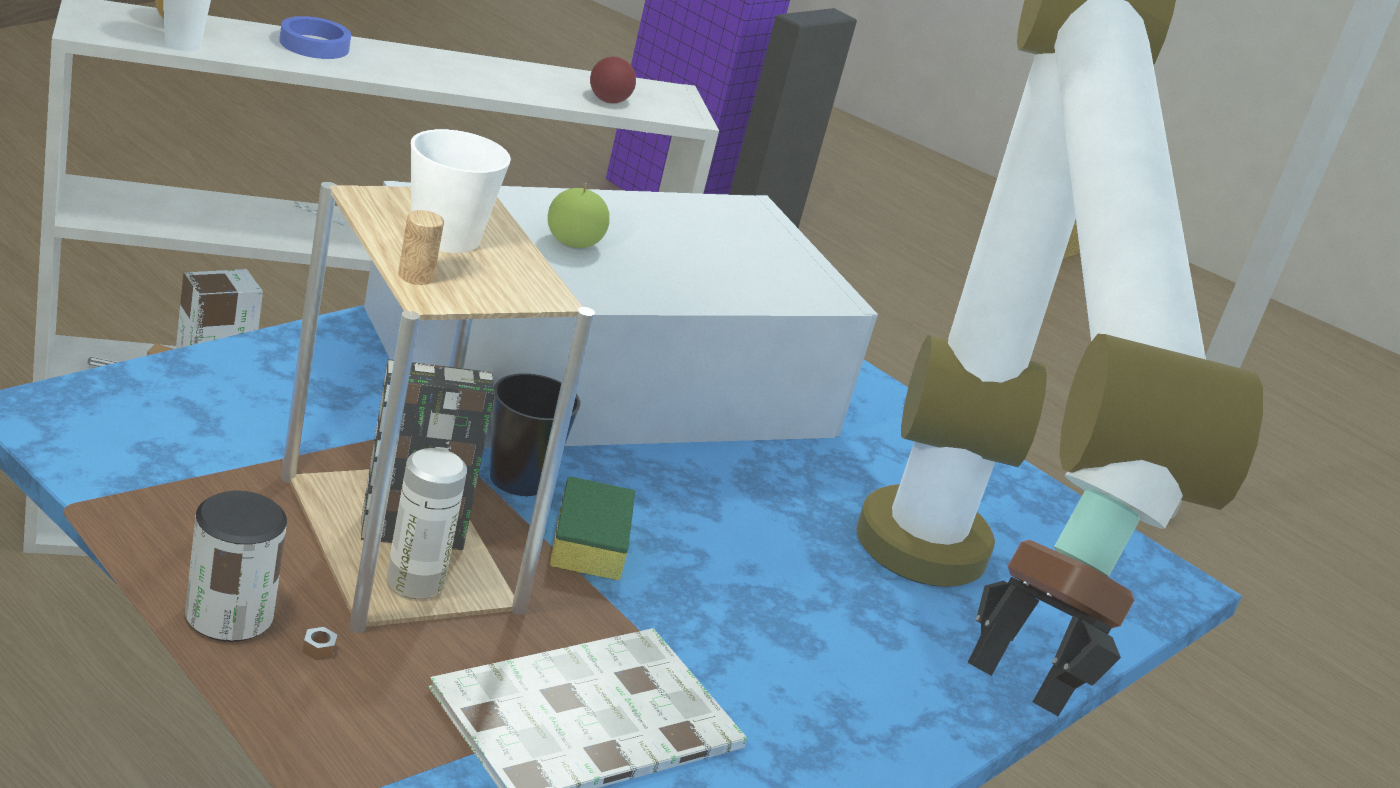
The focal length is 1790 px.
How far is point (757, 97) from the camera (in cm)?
404.6
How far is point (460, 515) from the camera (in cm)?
167.4
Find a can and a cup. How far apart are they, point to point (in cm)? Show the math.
Can: at (235, 565), depth ≈ 147.1 cm
Cup: at (522, 431), depth ≈ 175.8 cm
Offset across the image ≈ 23.2 cm
Depth offset = 175.8 - 147.1 = 28.7 cm
Total distance = √(offset across the image² + depth offset²) = √(23.2² + 28.7²) = 36.9 cm
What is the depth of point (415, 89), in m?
2.46
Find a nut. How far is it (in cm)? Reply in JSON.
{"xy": [319, 643], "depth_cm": 151.9}
